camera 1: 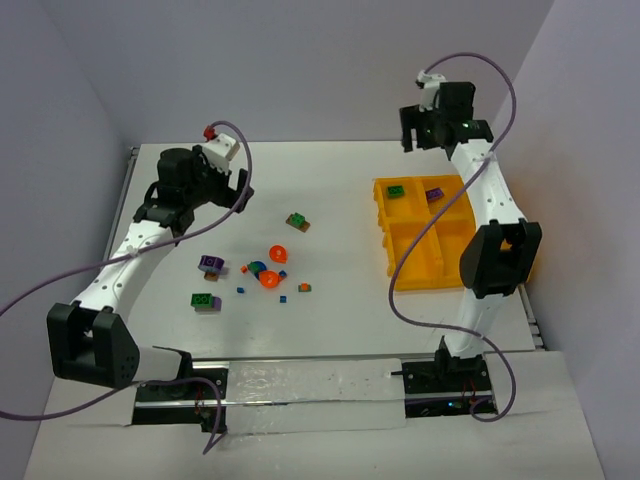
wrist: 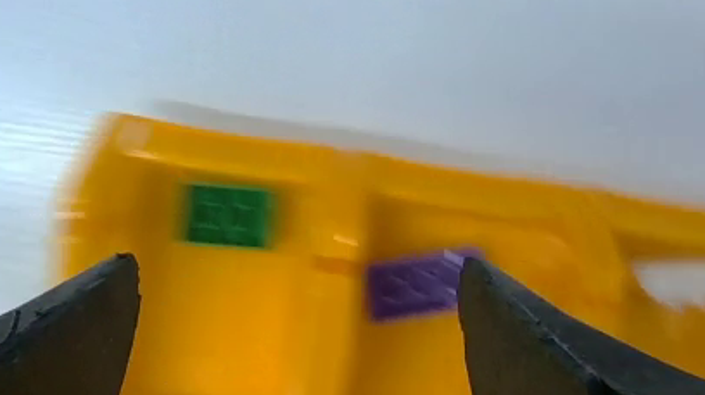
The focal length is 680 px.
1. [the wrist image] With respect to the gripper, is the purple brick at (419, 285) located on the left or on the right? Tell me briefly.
Right for the purple brick at (419, 285).
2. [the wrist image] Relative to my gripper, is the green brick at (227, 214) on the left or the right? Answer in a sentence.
For the green brick at (227, 214), it's left.
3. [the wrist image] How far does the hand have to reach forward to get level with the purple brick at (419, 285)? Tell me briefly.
The purple brick at (419, 285): 106 mm.
